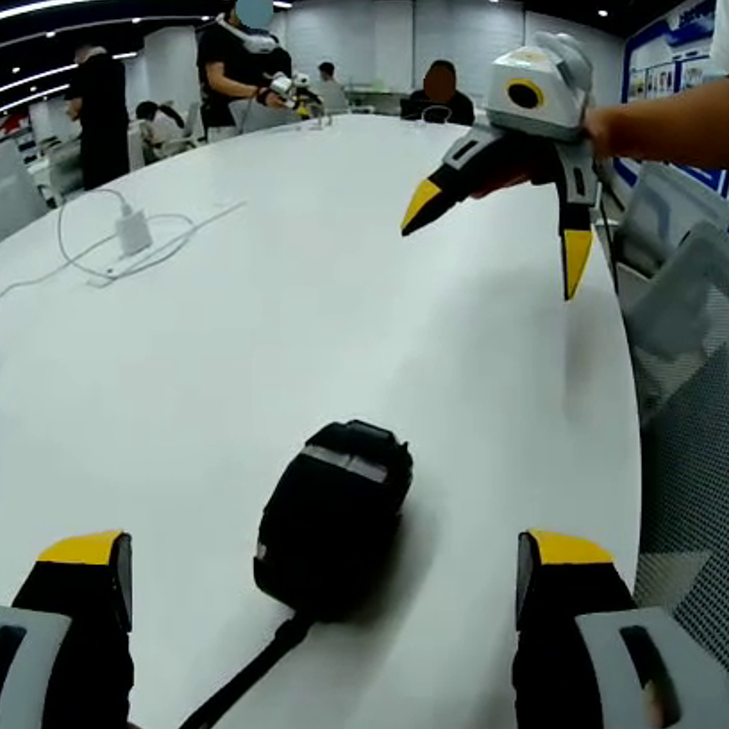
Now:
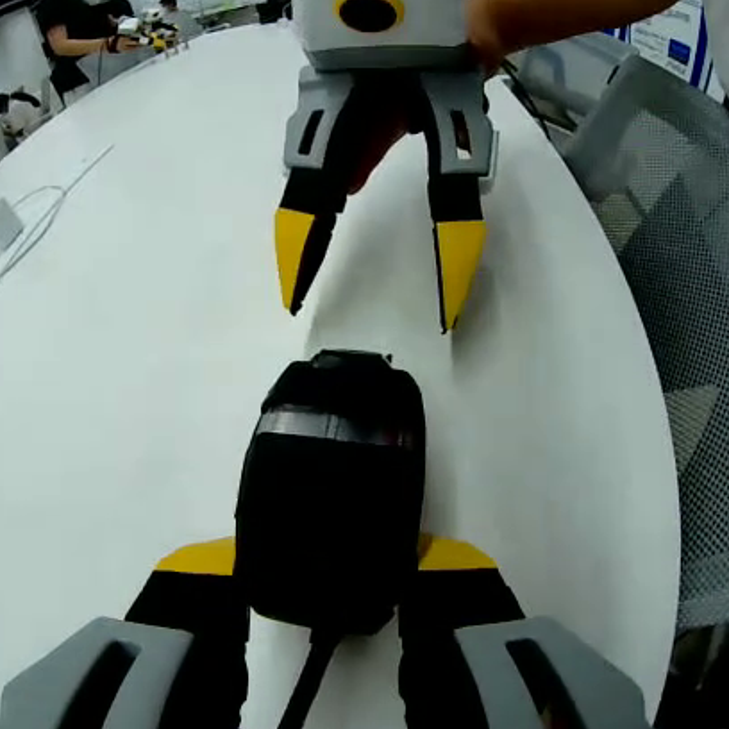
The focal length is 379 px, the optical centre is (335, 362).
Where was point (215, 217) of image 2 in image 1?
[320, 293]
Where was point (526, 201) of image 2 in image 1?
[577, 339]
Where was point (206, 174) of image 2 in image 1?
[322, 254]
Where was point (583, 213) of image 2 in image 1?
[622, 355]
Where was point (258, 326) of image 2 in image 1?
[329, 386]
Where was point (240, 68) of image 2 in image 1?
[372, 161]
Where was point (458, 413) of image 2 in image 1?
[459, 491]
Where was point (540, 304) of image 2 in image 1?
[557, 427]
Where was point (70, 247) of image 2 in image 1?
[194, 275]
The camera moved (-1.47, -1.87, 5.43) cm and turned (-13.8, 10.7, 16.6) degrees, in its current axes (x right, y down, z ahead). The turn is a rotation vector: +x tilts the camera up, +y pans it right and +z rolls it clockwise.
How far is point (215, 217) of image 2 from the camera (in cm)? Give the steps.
In image 1: (320, 293)
Lens distortion: too large to triangulate
Depth ≈ 27.5 cm
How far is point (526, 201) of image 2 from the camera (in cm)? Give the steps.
In image 1: (577, 339)
Lens distortion: too large to triangulate
Depth ≈ 26.5 cm
